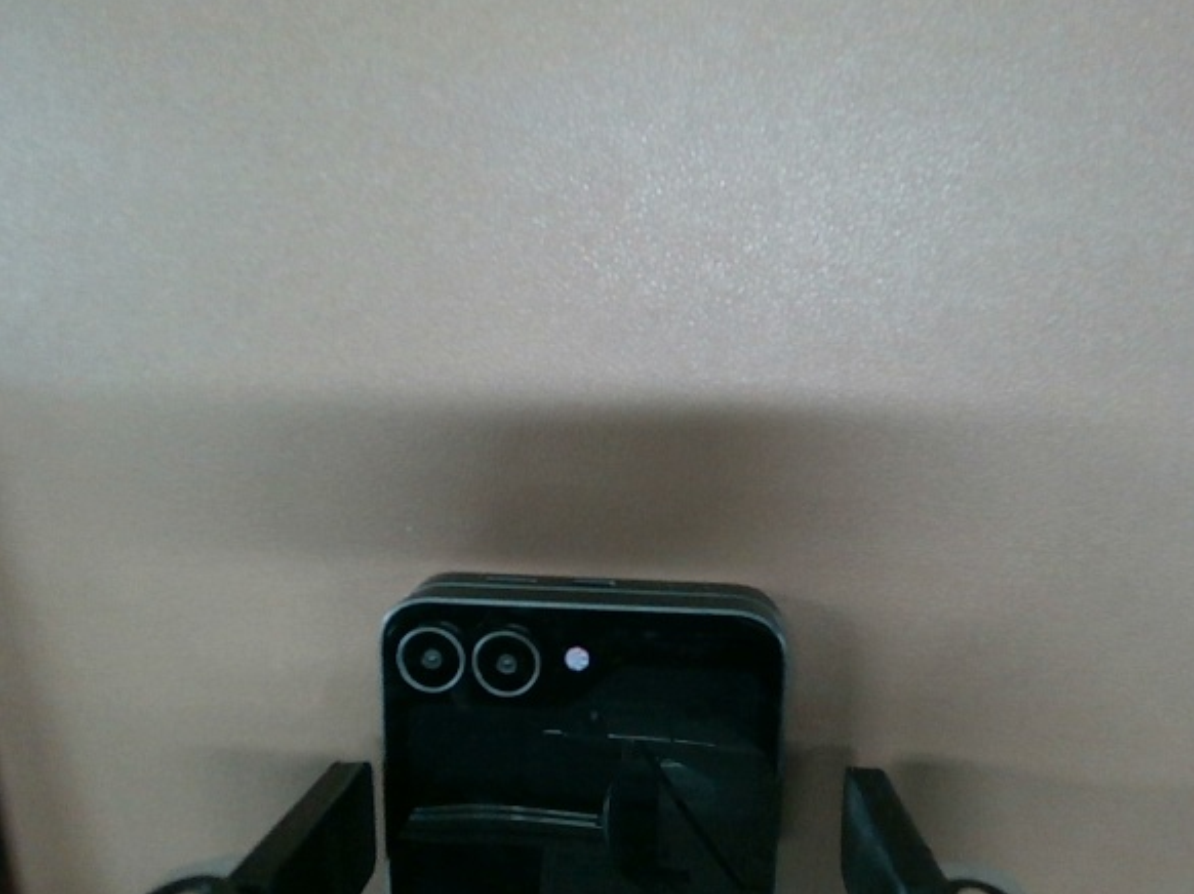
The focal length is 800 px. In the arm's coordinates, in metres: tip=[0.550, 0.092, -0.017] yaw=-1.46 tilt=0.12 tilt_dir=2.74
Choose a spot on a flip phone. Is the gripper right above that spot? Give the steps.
Flip phone: pixel (581, 774)
Going straight down, the gripper lands at: (610, 785)
Error right in the image ≈ -0.002 m
Error up in the image ≈ 0.016 m
Image right, in the arm's axes = (cos(yaw), sin(yaw)) = (cos(-1.46), sin(-1.46)) = (0.111, -0.994)
Image up, in the arm's axes = (-sin(yaw), cos(yaw)) = (0.994, 0.111)
Move = error right · image right + error up · image up = -0.002 · (0.111, -0.994) + 0.016 · (0.994, 0.111) = (0.016, 0.004) m
Target = tip + move = (0.550, 0.092) + (0.016, 0.004) = (0.566, 0.096) m
Length of the move = √(0.016² + 0.004²) = 0.016 m
Lined up (within 0.02 m)? 0.016 < 0.02, so yes
